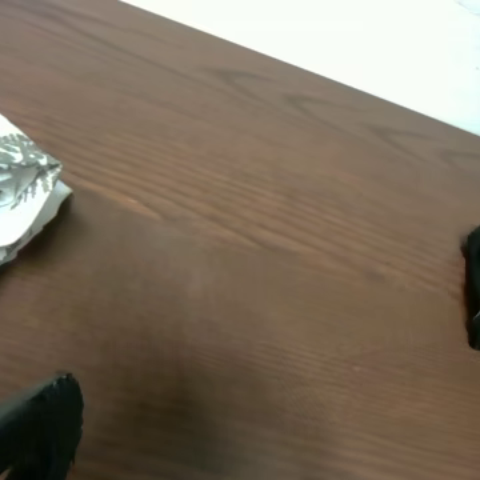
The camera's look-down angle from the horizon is 44 deg.
